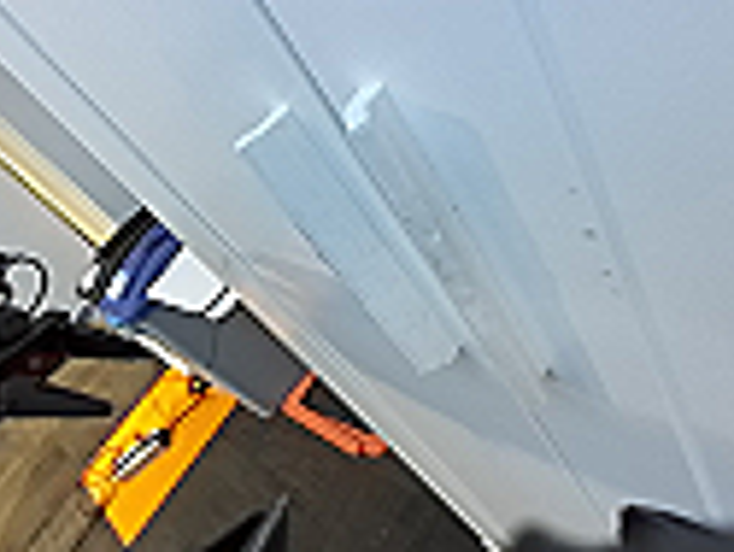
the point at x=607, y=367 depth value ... 0.3 m
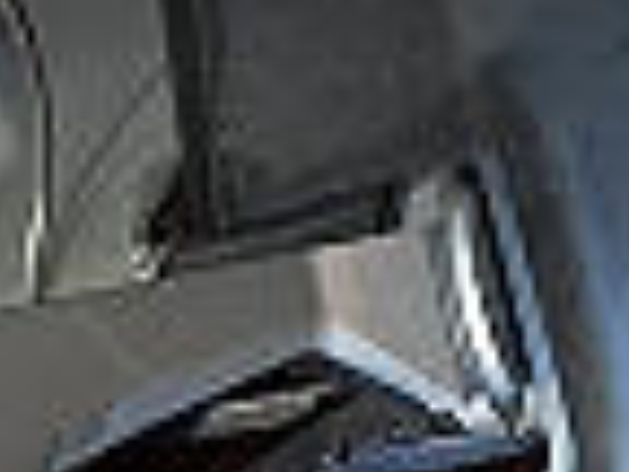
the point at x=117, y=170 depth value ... 0.5 m
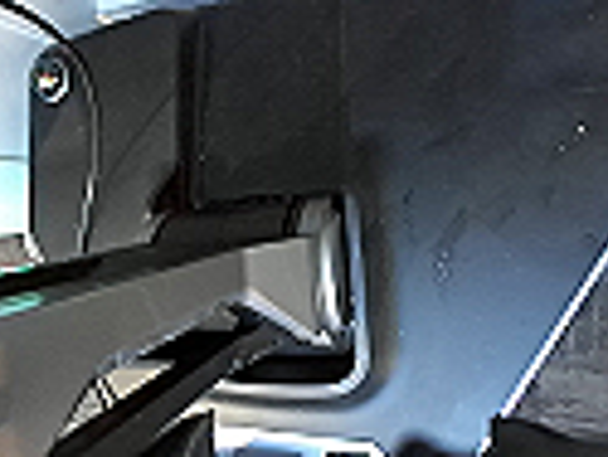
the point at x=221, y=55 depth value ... 0.5 m
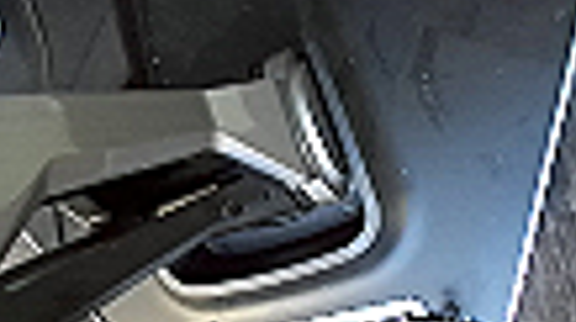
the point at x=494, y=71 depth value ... 0.4 m
